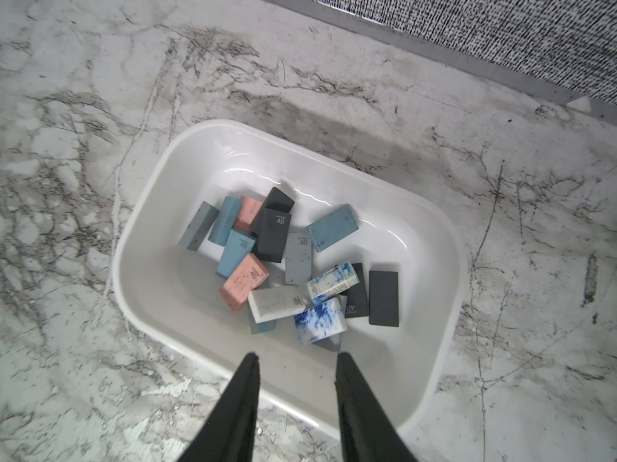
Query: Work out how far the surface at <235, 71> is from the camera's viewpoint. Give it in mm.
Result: 293
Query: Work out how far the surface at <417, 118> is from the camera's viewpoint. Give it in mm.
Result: 278
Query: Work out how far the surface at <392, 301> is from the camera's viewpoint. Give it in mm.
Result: 238
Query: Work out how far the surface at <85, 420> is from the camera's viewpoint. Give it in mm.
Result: 238
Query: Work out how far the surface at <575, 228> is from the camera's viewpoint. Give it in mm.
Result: 257
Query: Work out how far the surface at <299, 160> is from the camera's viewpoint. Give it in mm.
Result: 214
